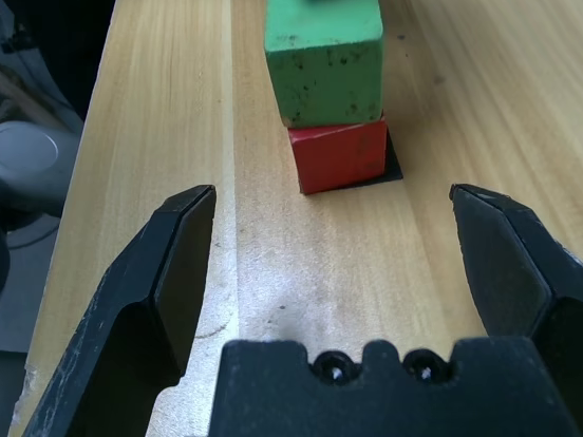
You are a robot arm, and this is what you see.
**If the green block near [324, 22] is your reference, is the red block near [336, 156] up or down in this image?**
Down.

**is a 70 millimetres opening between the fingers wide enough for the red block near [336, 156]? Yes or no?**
Yes.

